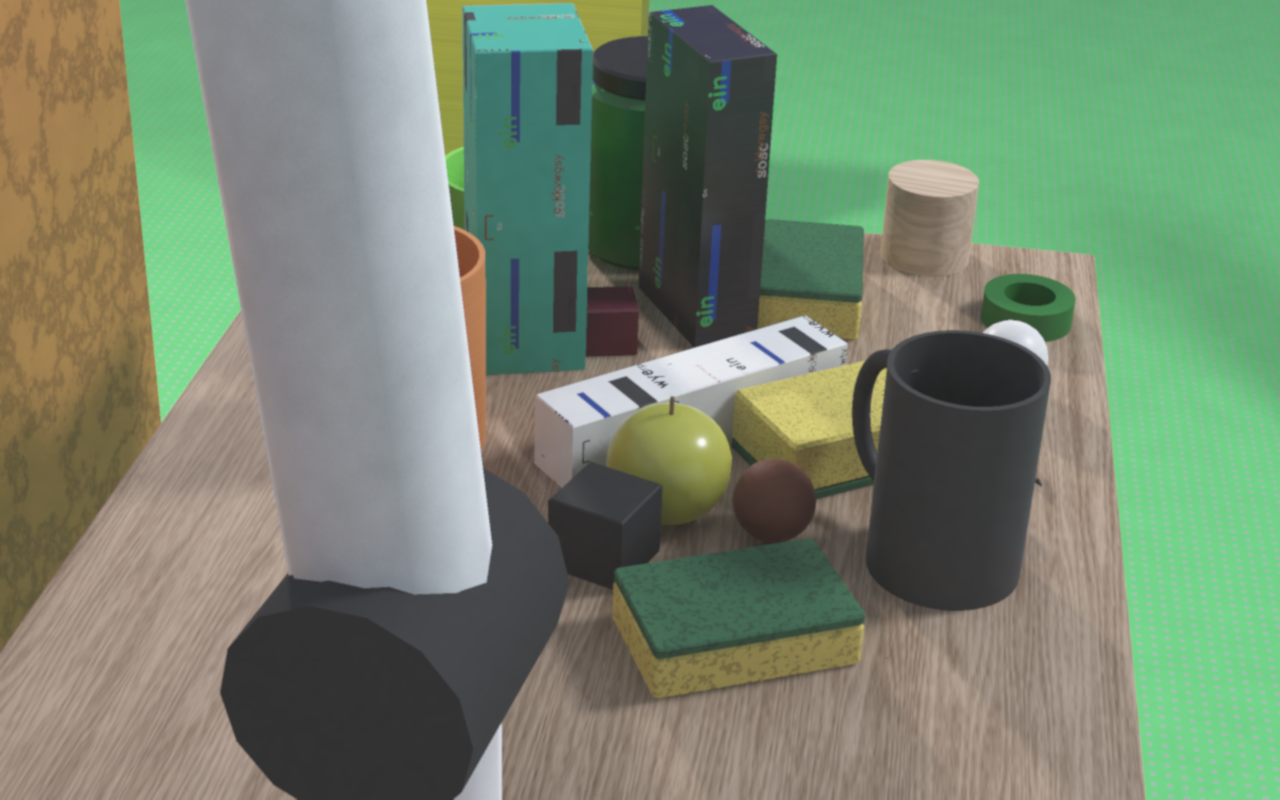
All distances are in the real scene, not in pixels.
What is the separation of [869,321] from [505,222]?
255 mm

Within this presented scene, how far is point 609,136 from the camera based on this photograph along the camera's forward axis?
125.3 cm

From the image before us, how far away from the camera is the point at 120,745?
882mm

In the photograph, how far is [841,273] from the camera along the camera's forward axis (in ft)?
4.042

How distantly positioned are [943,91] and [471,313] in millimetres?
2941

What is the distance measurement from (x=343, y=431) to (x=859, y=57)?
3.487 m

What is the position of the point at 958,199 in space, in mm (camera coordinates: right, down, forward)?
(203, -127, 1280)

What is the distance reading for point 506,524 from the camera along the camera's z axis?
705mm

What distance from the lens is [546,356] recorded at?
117.3 cm

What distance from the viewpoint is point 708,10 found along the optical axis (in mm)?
1189

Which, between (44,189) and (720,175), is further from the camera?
(44,189)

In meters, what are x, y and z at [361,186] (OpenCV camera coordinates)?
(-0.082, -0.063, 0.591)

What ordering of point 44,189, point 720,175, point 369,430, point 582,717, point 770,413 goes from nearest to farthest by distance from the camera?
1. point 369,430
2. point 582,717
3. point 770,413
4. point 720,175
5. point 44,189

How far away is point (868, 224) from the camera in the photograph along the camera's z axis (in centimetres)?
333.3

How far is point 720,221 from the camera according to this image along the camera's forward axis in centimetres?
117.1

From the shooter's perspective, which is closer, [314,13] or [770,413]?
[314,13]

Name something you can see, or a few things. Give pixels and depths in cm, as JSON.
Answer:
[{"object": "sponge", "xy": [812, 275], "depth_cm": 122.8}, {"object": "ball", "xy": [774, 500], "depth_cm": 100.8}]

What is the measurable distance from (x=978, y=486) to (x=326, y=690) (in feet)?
1.300
